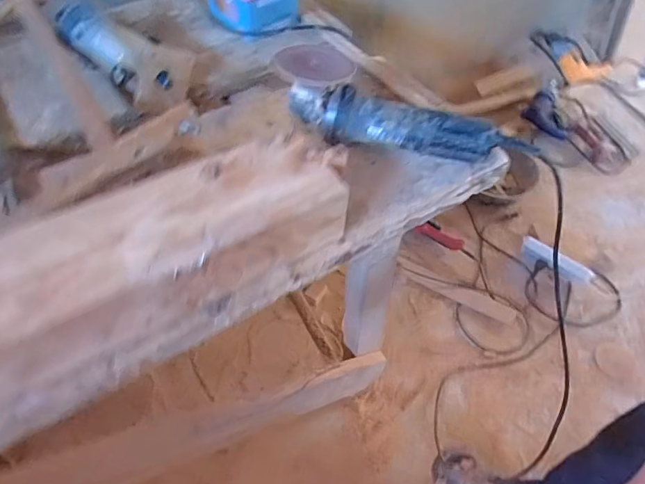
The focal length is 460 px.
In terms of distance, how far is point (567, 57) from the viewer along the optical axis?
1.86m

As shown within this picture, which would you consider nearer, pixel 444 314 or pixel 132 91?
pixel 132 91

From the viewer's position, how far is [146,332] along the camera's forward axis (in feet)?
1.44

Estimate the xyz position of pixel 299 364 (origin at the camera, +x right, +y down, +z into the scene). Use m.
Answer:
(-0.058, 0.303, 1.139)

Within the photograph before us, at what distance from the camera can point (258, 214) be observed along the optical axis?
0.44 m

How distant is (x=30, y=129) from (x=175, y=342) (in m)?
0.39

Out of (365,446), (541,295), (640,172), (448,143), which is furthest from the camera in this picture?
(640,172)

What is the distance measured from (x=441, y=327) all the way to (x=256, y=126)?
2.661 feet

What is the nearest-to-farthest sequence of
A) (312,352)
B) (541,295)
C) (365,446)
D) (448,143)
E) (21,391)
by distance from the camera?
(21,391) → (448,143) → (365,446) → (312,352) → (541,295)

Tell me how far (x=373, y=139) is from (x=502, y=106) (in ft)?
4.27

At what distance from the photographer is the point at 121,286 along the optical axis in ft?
1.28

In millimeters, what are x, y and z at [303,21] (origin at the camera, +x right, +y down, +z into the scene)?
(-33, -384, 801)

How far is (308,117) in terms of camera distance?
587 millimetres

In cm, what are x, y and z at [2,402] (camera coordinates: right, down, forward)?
(-27.6, 13.8, 39.5)

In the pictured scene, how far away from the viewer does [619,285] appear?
4.322ft

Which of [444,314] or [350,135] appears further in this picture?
[444,314]

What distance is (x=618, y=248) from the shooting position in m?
1.40

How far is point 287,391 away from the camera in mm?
723

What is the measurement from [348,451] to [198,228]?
78.5cm

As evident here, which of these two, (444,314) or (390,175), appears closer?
(390,175)

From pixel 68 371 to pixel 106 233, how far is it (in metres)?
0.13

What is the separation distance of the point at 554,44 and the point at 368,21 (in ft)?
2.79

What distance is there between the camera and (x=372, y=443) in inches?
41.22
